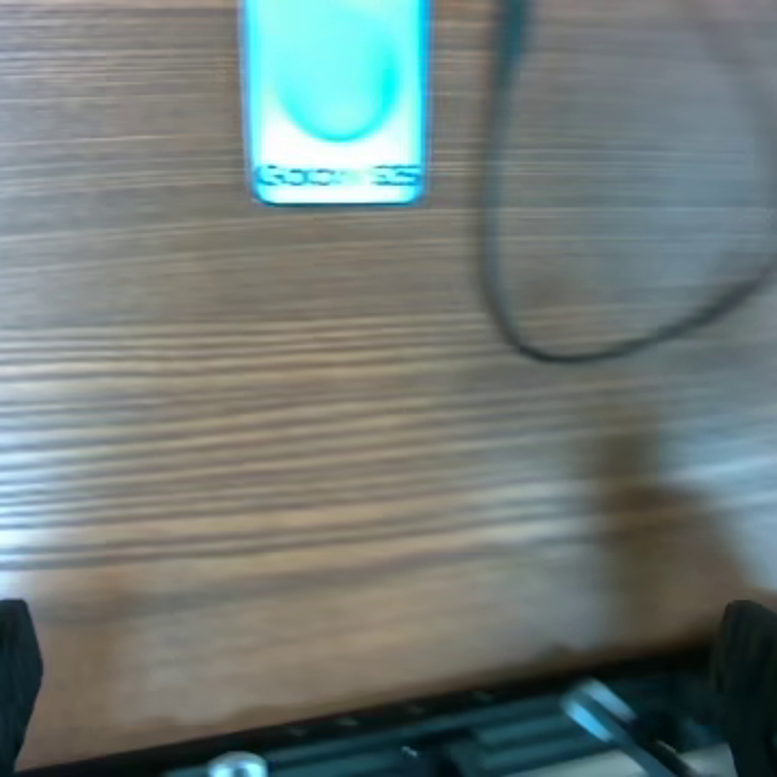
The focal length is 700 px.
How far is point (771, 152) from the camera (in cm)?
32.9
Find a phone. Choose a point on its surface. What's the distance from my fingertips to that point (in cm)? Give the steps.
Where the fingertips would meet: pixel (376, 639), depth ≈ 9.5 cm
Phone: pixel (335, 52), depth ≈ 26.8 cm
Ahead = object depth - fingertip depth = 26.8 - 9.5 = 17.3 cm
Right of the fingertips ≈ -1.7 cm
Down from the fingertips ≈ -16.4 cm
Total distance = √(ahead² + right² + down²) = √(17.3² + (-1.7)² + (-16.4)²) = 23.9 cm
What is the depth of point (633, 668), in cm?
41.7
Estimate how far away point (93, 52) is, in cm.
25.8
